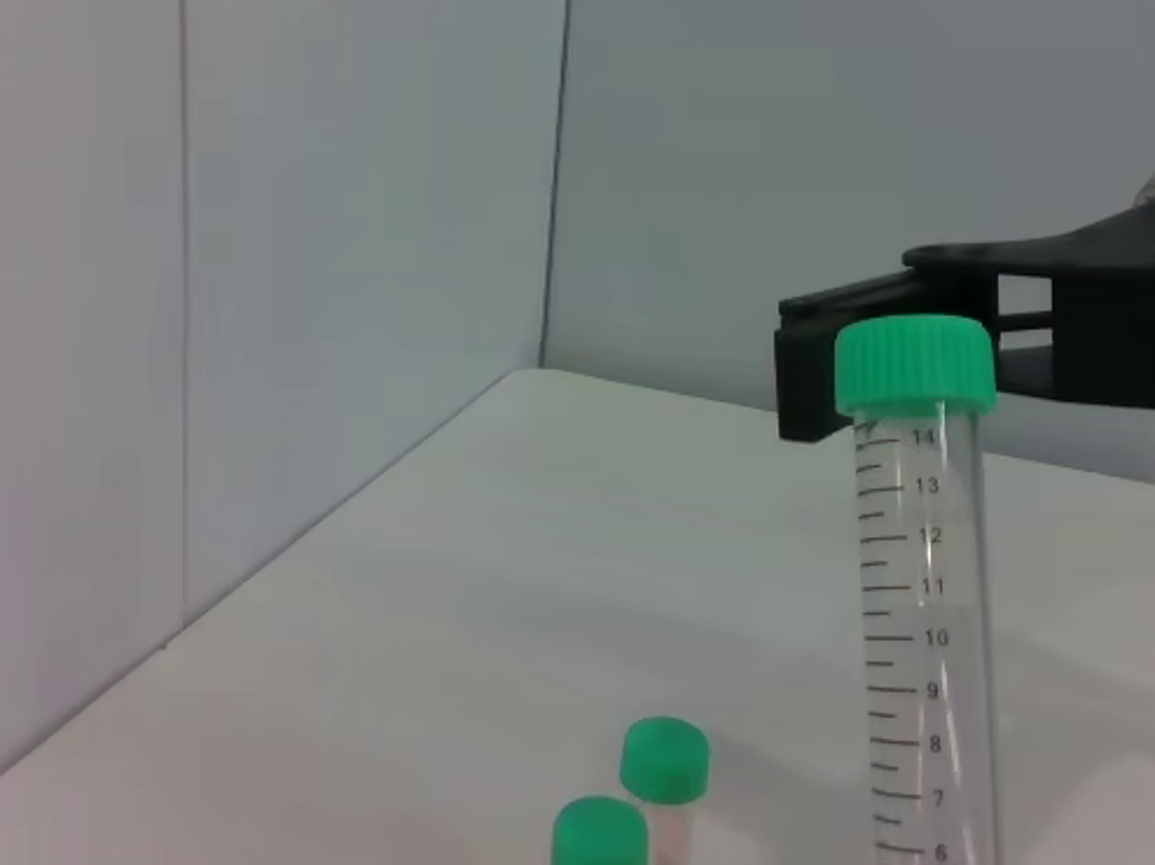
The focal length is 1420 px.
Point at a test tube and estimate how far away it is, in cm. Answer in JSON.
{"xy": [667, 753], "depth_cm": 33.0}
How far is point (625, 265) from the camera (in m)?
0.872
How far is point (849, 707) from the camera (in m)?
0.561
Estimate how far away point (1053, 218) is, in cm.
78.4
